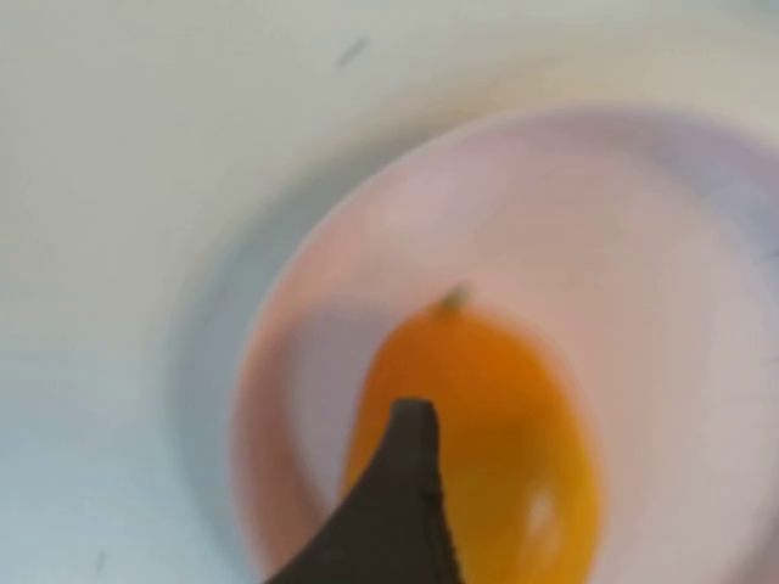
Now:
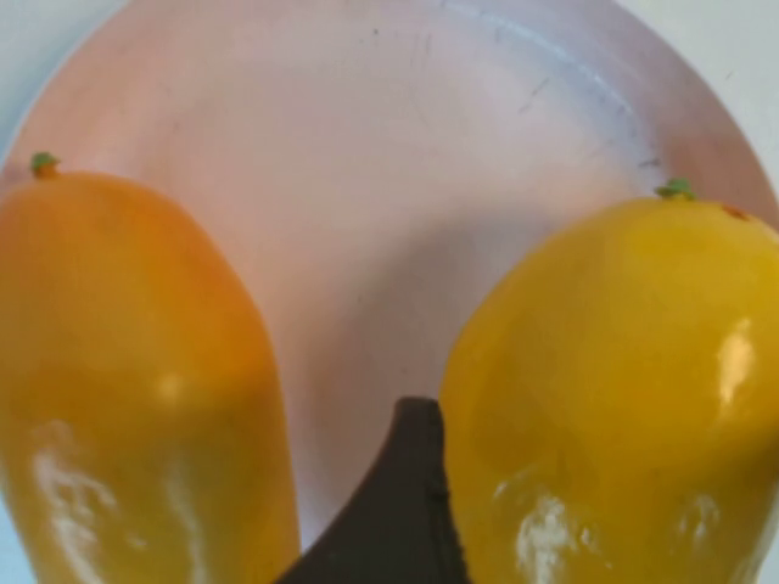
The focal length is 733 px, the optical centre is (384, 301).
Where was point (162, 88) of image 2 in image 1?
[355, 239]
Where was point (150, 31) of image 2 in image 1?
[352, 201]
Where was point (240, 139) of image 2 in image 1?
[421, 268]
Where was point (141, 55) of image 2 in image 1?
[341, 218]
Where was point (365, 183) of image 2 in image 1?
[531, 289]
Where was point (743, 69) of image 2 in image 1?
out of view
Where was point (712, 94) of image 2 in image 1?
out of view
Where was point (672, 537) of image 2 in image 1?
out of view
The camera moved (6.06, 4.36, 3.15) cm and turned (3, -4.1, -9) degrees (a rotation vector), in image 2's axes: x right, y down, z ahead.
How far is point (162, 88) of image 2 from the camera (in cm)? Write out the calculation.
Match in image 1: (355, 239)
Lens distortion: small
Without the rotation = (355, 239) rotated by (-3, 4.1, 9) degrees = (414, 278)
Parallax in x = 414 - 162 = 252 px
Pixels from centre = 414 - 384 = 30 px
Depth = (focal length * move right - pixels from centre * move ahead) / parallax = (733 * 6.06 - 30 * 3.15) / 252 = (4441.98 - 94.5) / 252 = 4347.48 / 252 = 17.3 cm
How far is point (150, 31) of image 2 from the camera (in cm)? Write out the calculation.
Match in image 1: (352, 201)
Lens distortion: small
Without the rotation = (352, 201) rotated by (-3, 4.1, 9) degrees = (417, 240)
Parallax in x = 417 - 150 = 267 px
Pixels from centre = 417 - 384 = 33 px
Depth = (focal length * move right - pixels from centre * move ahead) / parallax = (733 * 6.06 - 33 * 3.15) / 267 = (4441.98 - 103.95) / 267 = 4338.03 / 267 = 16.2 cm
